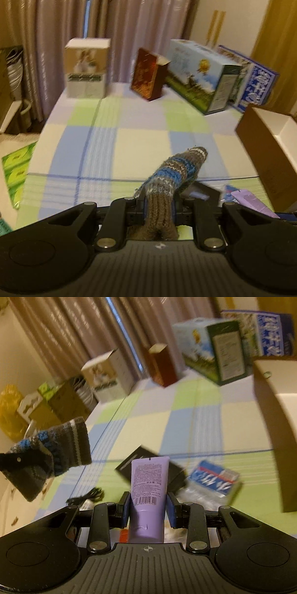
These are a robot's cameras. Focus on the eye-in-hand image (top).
the landscape-printed box located at x=200, y=76 depth (from camera)	0.582 m
line length the bed located at x=141, y=135 to the blue box located at x=258, y=83	0.502 m
the rabbit-printed carton located at x=87, y=68 observed depth	0.506 m
